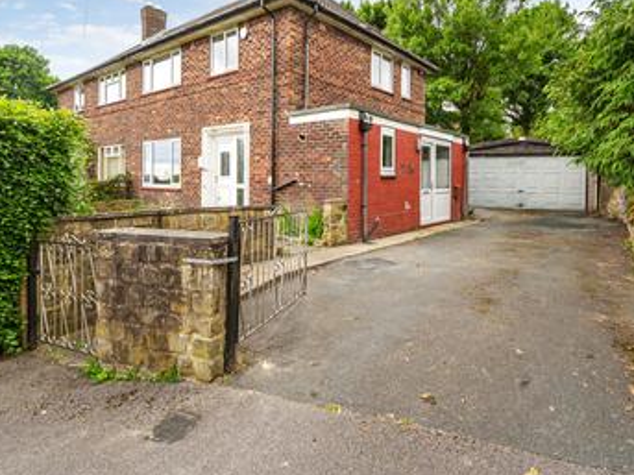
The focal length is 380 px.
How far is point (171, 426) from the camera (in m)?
2.516
